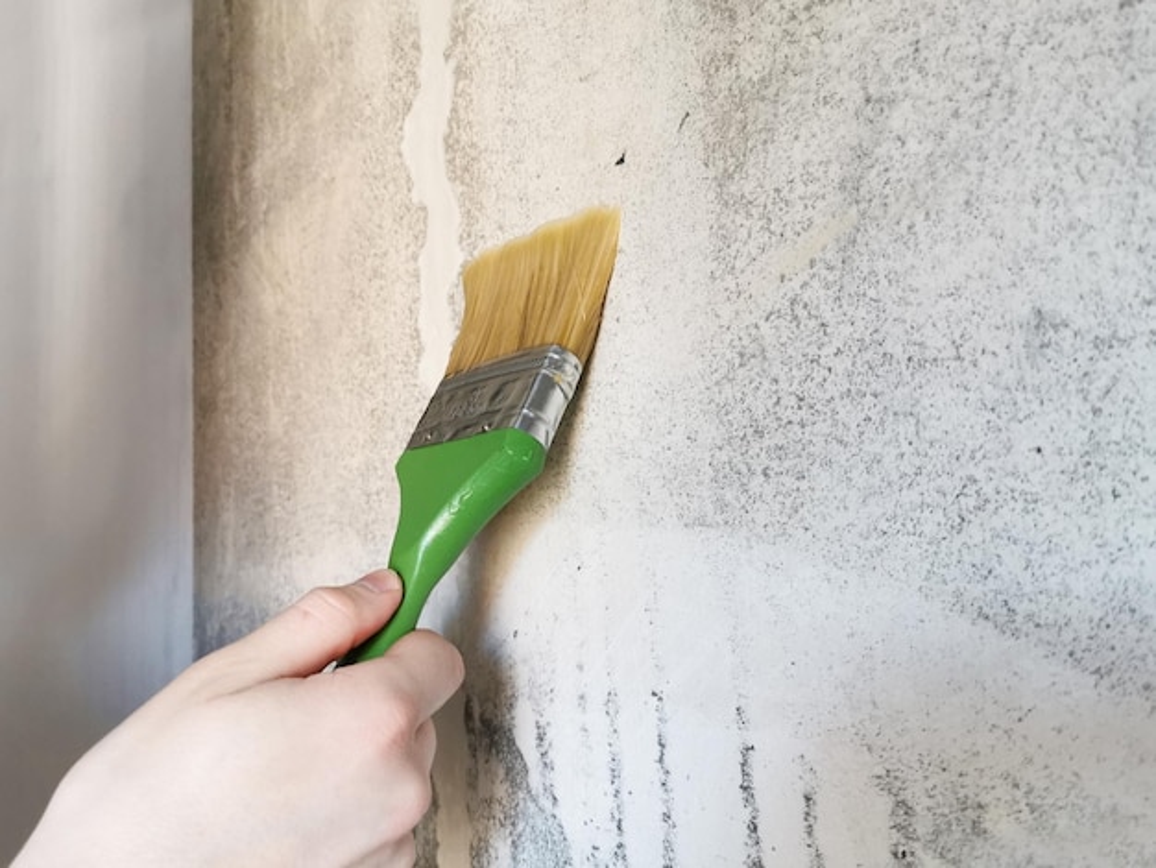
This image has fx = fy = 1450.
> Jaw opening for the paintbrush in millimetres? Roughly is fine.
41 millimetres
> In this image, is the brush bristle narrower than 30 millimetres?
no
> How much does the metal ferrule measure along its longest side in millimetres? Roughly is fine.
57 millimetres
